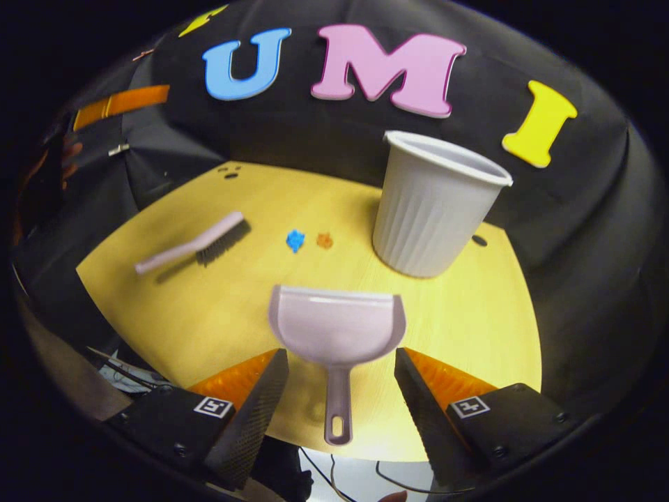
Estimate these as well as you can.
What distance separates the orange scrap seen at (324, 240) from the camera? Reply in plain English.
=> From the lens, the orange scrap seen at (324, 240) is about 430 mm away.
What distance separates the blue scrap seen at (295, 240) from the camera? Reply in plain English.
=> From the lens, the blue scrap seen at (295, 240) is about 410 mm away.
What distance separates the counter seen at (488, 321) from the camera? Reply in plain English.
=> From the lens, the counter seen at (488, 321) is about 307 mm away.
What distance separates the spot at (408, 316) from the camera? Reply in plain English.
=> From the lens, the spot at (408, 316) is about 319 mm away.
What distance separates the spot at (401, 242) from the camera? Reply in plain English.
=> From the lens, the spot at (401, 242) is about 336 mm away.
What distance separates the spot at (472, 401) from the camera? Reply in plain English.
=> From the lens, the spot at (472, 401) is about 58 mm away.
